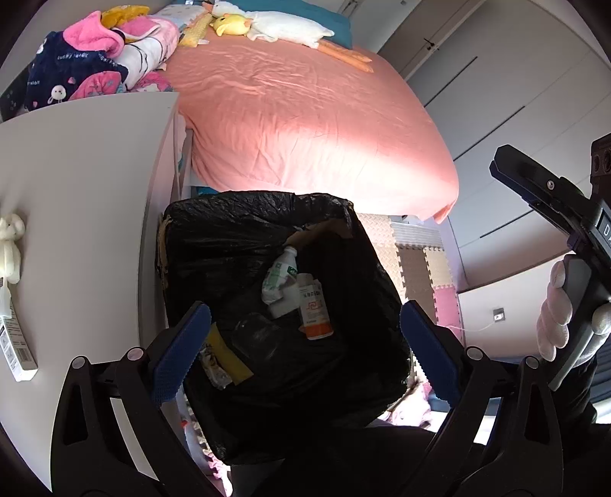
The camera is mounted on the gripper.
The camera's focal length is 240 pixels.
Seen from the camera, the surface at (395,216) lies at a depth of fifty-eight inches.
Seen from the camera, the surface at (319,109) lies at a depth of thirty-three inches.
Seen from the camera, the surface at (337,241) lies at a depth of eighteen inches.
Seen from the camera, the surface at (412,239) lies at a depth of fifty-eight inches.
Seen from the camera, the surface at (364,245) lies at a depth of fifteen inches.
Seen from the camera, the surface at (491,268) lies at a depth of fifty-nine inches.
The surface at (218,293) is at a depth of seventeen inches.
